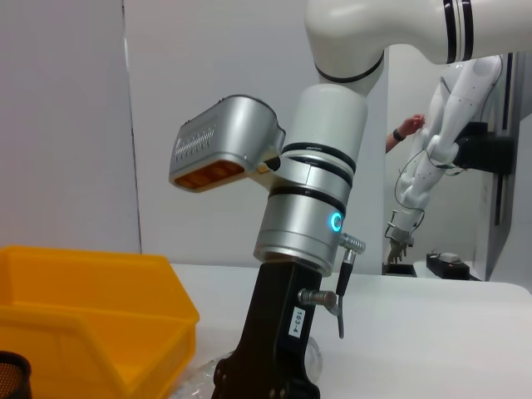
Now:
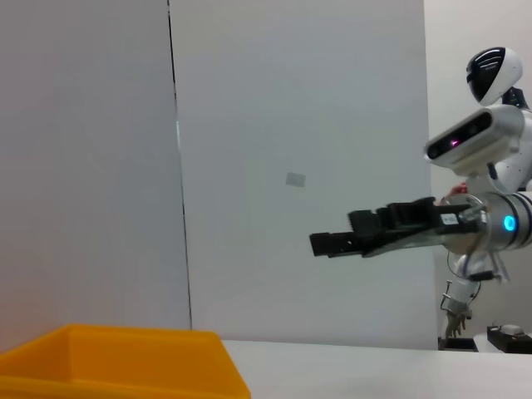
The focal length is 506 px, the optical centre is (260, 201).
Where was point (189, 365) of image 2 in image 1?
[138, 288]
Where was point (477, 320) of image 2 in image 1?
[418, 247]
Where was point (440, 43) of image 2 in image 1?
out of view
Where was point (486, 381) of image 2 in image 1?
[425, 304]
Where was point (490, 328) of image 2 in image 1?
[429, 256]
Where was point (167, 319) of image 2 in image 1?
[116, 243]
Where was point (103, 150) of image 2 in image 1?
[42, 61]
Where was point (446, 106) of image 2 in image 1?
hidden
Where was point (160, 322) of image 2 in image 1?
[109, 246]
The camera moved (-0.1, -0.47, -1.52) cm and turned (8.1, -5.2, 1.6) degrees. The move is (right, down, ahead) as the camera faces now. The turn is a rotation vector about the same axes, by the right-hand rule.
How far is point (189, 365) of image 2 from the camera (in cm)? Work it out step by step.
Same point in image 1: (138, 288)
Lens distortion: small
With the camera's turn undone = (138, 288) rotated by (-8.1, 5.2, -1.6) degrees = (186, 365)
Parallax in x = 186 - 189 = -3 px, too small to triangulate
Depth by eye: about 51.9 cm
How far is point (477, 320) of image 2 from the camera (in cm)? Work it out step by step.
Same point in image 1: (418, 247)
Lens distortion: small
With the camera's turn undone = (418, 247) rotated by (-8.1, 5.2, -1.6) degrees = (477, 318)
Parallax in y = 318 - 320 = -2 px, too small to triangulate
Depth by eye: about 243.6 cm
